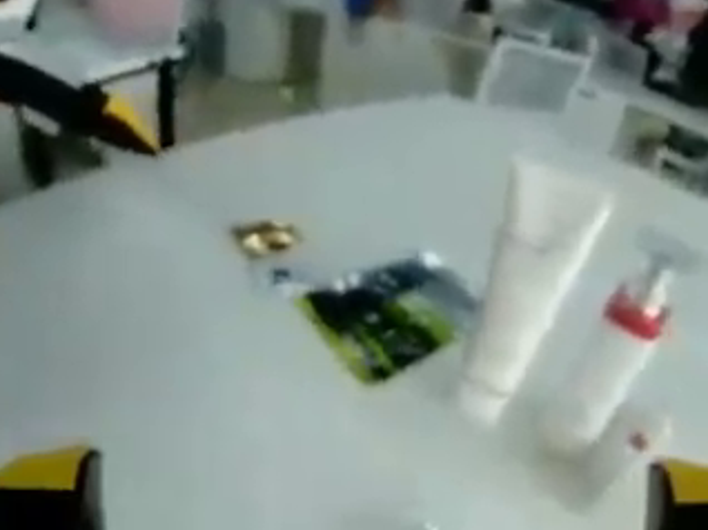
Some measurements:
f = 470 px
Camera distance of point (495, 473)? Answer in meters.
0.283 m.
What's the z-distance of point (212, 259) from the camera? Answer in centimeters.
44.7 cm.
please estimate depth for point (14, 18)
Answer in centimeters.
19.0 cm.
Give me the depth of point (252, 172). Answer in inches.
24.3 in.
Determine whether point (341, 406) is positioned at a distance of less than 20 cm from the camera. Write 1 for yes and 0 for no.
0
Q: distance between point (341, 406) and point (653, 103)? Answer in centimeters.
249.4 cm.
